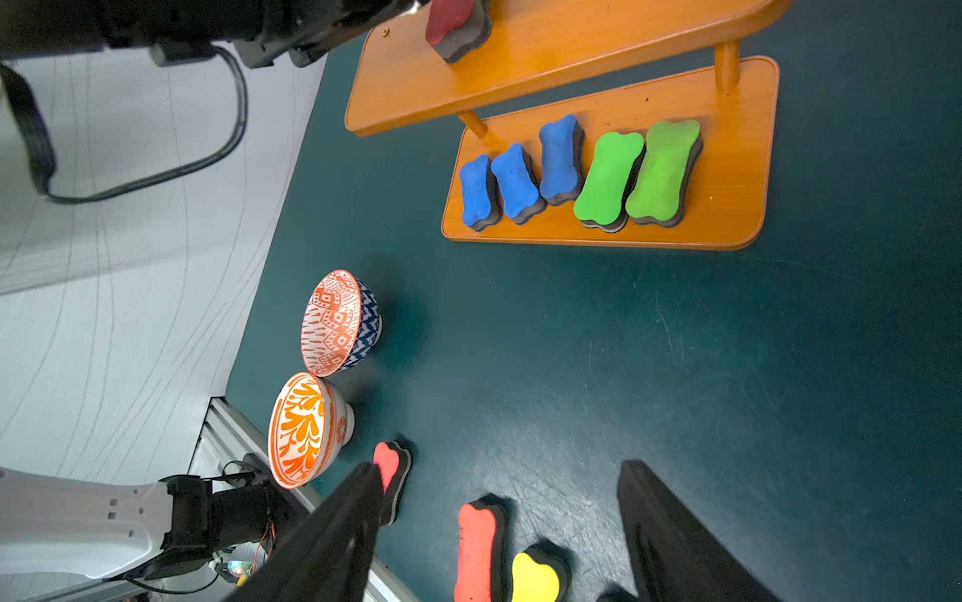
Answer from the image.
wrist image vertical delta from the tool axis to the blue eraser located at (526, 203) = up: 19 millimeters
tip-to-green eraser located at (656, 199) offset = right: 117 millimeters, up: 36 millimeters, forward: 189 millimeters
forward reach from the fingertips to the blue eraser located at (526, 203) = 252 millimeters
the blue eraser located at (526, 203) left-right relation to gripper = right
